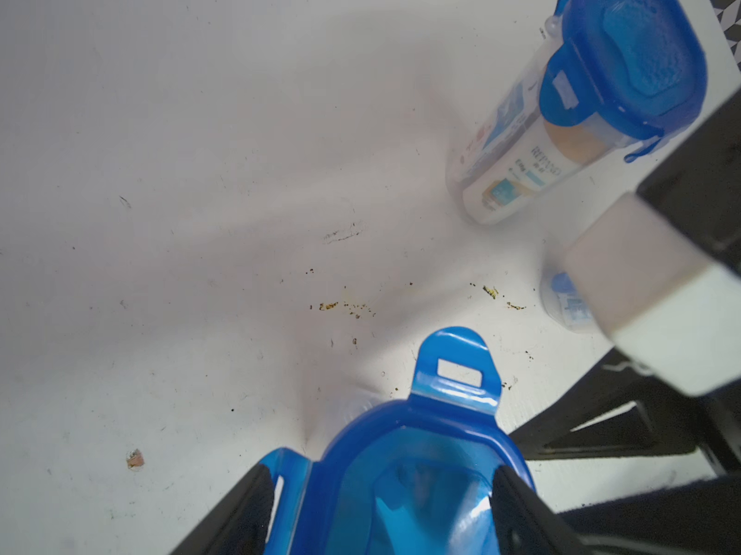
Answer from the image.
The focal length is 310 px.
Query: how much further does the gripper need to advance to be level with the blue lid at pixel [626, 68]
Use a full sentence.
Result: Depth-wise, along the approach, the blue lid at pixel [626, 68] lies in front of the fingers by 0.119 meters.
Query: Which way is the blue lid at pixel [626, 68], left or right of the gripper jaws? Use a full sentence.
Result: The blue lid at pixel [626, 68] is positioned to the gripper's right.
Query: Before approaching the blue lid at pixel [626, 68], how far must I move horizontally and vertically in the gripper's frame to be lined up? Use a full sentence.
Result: To line the gripper up with the blue lid at pixel [626, 68] in its own frame, it should move 0.124 meters to the right and 0.113 meters up.
